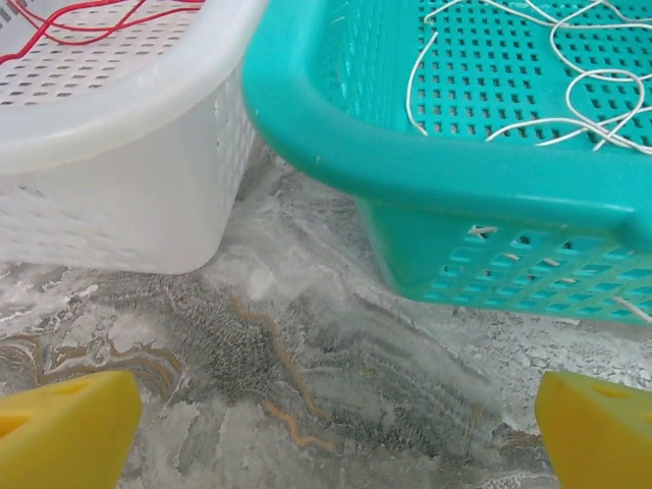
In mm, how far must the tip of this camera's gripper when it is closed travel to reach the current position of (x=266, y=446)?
56

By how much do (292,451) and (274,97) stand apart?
0.113 metres

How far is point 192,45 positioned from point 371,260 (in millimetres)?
116

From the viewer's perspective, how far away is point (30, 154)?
6.5 centimetres

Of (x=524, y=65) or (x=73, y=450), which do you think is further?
(x=524, y=65)

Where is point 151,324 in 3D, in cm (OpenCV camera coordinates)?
(-7.2, 3.2, 15.9)

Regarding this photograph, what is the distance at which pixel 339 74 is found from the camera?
0.103 m

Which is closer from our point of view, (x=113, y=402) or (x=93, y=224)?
(x=113, y=402)

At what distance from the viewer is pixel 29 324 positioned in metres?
0.160

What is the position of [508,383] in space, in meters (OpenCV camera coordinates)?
(0.064, 0.050, 0.143)

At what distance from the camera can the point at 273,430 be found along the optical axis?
0.445ft

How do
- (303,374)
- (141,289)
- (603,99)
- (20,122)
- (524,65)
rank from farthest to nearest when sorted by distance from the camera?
(524,65), (603,99), (141,289), (303,374), (20,122)

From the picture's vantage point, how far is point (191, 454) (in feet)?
0.431

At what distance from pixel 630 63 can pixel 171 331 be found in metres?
0.307

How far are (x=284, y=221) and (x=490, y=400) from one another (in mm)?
112

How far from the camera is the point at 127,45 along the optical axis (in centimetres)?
27.5

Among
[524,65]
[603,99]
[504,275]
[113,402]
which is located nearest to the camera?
[113,402]

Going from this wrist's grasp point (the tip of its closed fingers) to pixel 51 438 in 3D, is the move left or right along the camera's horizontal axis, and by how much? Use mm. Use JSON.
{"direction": "left", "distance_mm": 49}

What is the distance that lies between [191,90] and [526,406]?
5.60 inches

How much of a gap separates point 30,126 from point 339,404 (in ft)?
0.389

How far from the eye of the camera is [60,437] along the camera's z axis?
0.070 m

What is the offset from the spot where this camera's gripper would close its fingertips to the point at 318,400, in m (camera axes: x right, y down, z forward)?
(-0.006, 0.020, 0.048)

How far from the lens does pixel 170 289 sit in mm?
168

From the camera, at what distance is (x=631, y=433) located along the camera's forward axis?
0.066 meters

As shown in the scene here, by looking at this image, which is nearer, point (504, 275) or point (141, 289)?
point (504, 275)

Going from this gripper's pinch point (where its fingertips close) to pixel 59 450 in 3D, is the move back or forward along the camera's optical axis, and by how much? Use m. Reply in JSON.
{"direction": "back", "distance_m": 0.023}

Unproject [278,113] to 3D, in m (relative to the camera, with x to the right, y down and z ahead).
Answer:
(-0.009, -0.022, 0.066)
